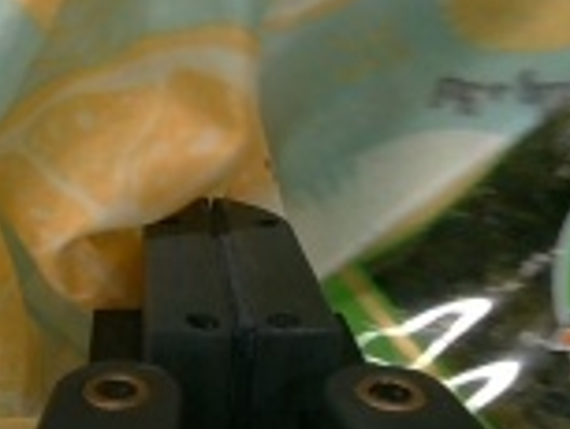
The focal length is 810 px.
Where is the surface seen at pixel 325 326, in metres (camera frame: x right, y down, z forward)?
(0.004, 0.011, 0.081)

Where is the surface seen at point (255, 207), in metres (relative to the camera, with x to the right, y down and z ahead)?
(-0.004, -0.001, 0.105)

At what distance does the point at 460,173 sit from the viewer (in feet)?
0.40

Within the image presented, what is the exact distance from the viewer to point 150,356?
7.8 cm

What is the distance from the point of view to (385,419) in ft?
0.23

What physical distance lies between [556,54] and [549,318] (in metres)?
0.04

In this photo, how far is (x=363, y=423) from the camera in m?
0.07

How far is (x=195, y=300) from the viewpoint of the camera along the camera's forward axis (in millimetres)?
84

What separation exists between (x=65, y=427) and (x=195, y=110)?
1.71 inches

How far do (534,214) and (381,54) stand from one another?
0.03m

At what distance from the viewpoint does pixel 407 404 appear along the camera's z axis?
74 millimetres

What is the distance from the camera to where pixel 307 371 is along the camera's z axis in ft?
0.26

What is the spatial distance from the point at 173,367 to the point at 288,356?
11mm

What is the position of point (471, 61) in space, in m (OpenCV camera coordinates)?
(0.027, -0.022, 0.126)

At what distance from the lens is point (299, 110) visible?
116mm

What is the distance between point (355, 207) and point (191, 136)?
26 mm

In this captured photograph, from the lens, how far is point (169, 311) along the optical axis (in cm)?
8.1
